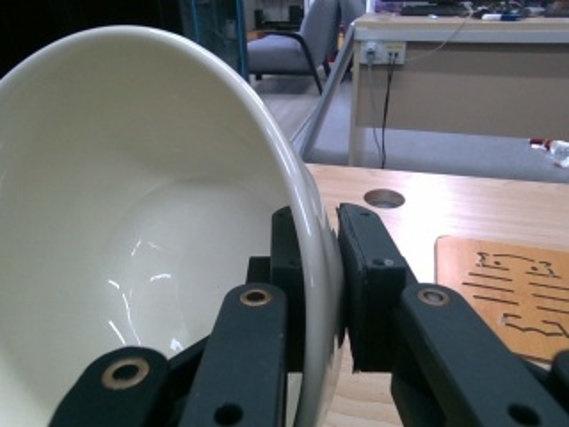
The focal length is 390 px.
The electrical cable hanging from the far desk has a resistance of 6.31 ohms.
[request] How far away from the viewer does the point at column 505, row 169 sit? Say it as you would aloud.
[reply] two hundred centimetres
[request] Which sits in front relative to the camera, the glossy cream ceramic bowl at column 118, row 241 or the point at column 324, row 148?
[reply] the glossy cream ceramic bowl at column 118, row 241
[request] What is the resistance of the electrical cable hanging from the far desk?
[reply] 6.31 ohms
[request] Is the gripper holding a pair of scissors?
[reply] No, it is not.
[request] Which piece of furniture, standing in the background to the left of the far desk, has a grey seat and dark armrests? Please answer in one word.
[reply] Chair
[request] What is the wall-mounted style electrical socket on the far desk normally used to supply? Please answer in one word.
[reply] Electricity
